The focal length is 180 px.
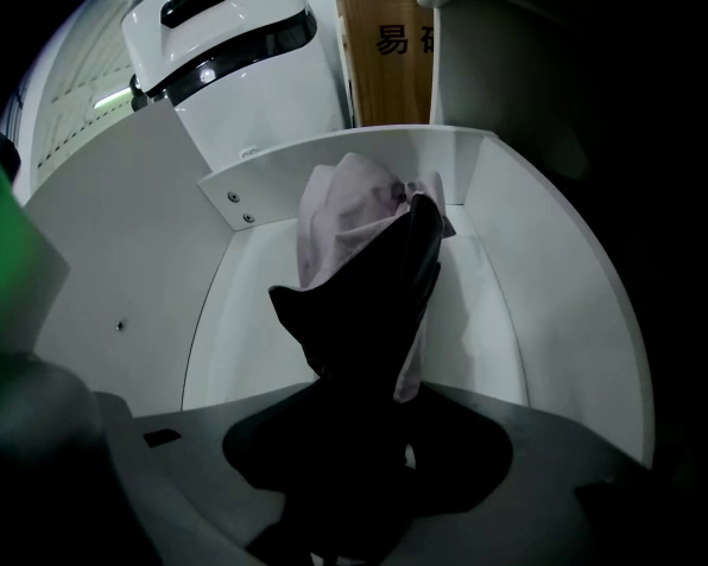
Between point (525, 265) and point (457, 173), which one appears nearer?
point (525, 265)

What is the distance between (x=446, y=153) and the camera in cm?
13.3

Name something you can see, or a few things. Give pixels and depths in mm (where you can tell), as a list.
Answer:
- drawer wall (539, 285)
- pink cloth (345, 218): 96 mm

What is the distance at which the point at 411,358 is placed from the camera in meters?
0.09

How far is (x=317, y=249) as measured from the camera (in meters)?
0.10

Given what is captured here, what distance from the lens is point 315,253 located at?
101mm

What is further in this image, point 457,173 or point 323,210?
point 457,173

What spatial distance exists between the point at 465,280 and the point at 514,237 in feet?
0.17

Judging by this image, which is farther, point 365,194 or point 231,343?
point 231,343

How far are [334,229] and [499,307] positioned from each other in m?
0.14

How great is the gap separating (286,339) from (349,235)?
0.10 meters

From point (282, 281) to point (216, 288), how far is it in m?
0.09

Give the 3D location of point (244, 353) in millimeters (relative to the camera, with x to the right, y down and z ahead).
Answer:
(-93, 58, 132)

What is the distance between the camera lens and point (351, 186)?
0.10m

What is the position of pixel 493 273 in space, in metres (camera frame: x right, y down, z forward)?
(0.118, -0.009, 0.128)

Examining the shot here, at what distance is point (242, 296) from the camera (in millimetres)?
160

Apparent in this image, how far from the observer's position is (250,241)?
0.642ft

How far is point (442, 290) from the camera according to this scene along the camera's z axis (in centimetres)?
13.2
